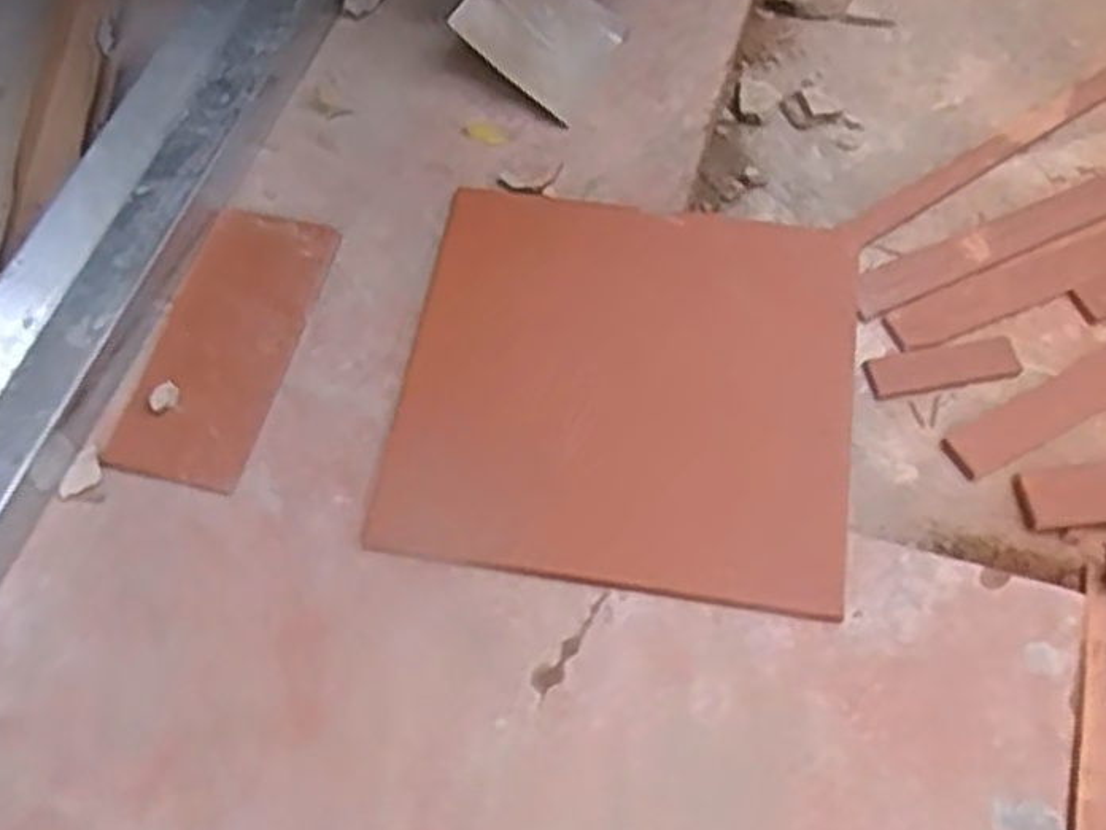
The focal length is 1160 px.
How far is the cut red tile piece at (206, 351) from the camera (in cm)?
137.2
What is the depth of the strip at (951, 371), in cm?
138.3
